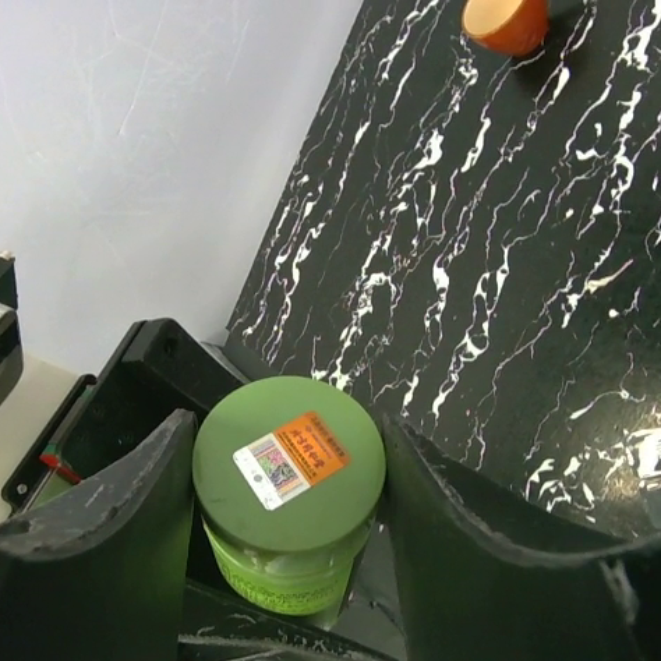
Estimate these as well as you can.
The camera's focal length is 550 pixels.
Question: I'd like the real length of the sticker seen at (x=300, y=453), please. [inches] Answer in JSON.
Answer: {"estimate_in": 0.9}

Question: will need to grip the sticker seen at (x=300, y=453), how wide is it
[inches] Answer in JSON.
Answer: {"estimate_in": 0.7}

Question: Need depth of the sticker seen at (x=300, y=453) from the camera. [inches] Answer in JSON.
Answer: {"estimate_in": 5.3}

